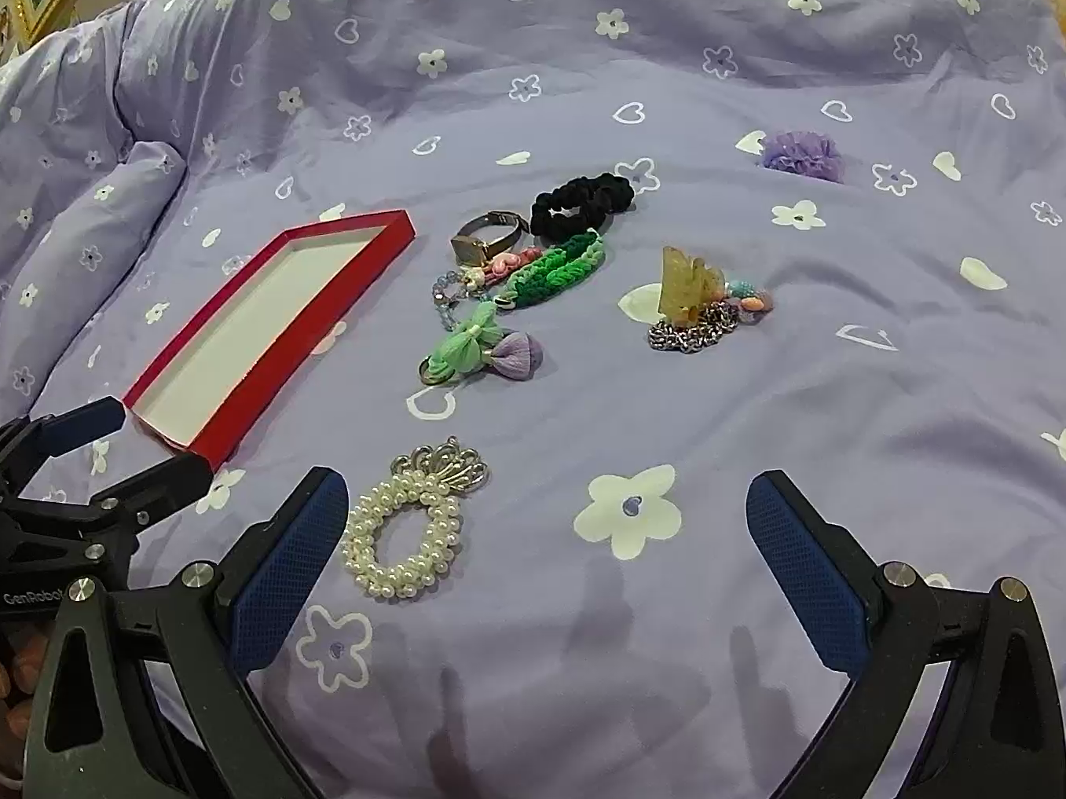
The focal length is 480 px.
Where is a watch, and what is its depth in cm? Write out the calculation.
Location: (470, 252)
Opposite edges: (455, 256), (521, 216)
Span in pixels = √((521 − 455)² + (256 − 216)²) = 77 px
Real span ≈ 6.6 cm
Distance = focal length × real span / span in pixels = 480 × 6.6 / 77 = 41.1 cm
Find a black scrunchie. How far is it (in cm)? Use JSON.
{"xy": [601, 196], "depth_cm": 36.2}
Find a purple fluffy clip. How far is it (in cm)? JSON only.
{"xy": [806, 153], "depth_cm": 34.1}
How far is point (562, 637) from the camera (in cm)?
15.4
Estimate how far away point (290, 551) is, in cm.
7.8
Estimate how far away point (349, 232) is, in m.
0.48
